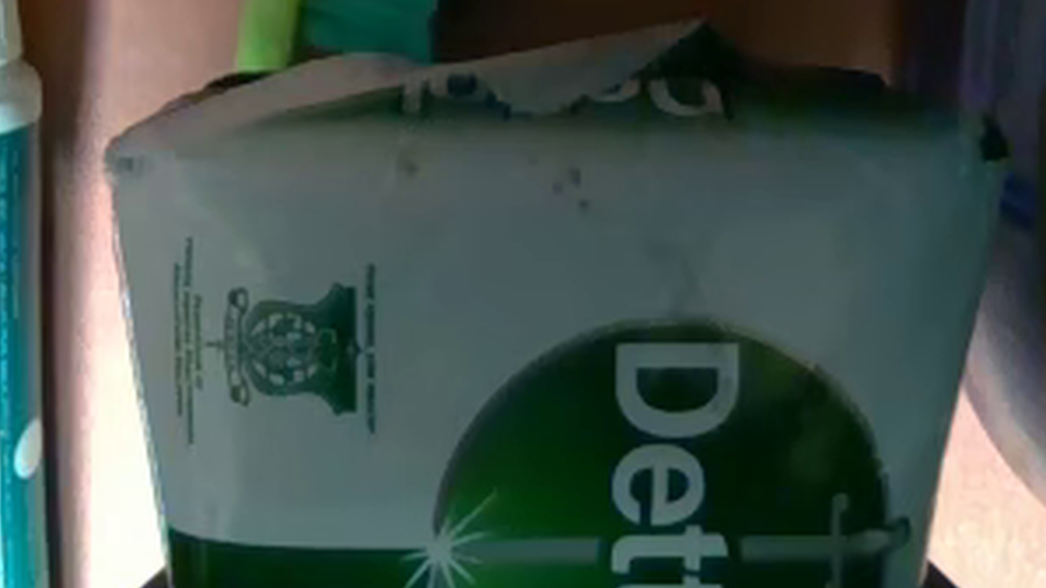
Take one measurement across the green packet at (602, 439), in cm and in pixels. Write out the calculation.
Physical size ~ 4.8 cm
Endpoints: (152, 439), (942, 439)
Apparent size = 942 - 152 = 790 px
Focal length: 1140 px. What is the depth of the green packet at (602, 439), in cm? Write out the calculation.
Depth = focal length * physical size / apparent size = 1140 * 4.8 / 790 = 6.9 cm
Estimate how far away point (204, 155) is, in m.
0.065
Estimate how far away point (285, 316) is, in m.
0.065
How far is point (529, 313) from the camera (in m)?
0.065
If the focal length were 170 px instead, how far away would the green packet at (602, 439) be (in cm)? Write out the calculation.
Depth = focal length * physical size / apparent size = 170 * 4.8 / 790 = 1.0 cm
